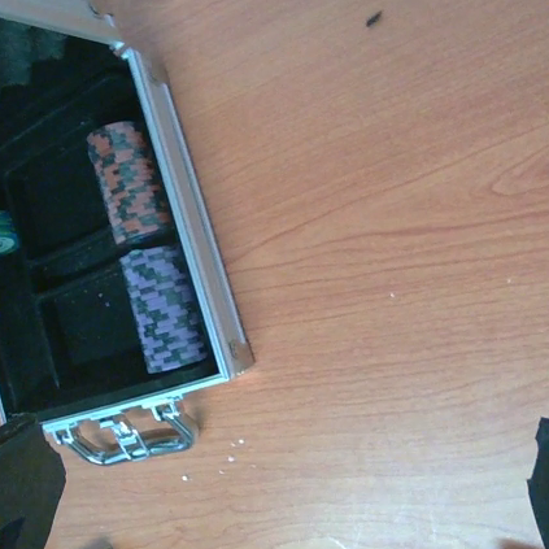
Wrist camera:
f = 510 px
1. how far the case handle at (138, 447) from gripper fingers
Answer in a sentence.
That's about 27.6 cm.
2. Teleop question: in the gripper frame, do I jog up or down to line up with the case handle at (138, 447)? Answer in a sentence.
Move down.
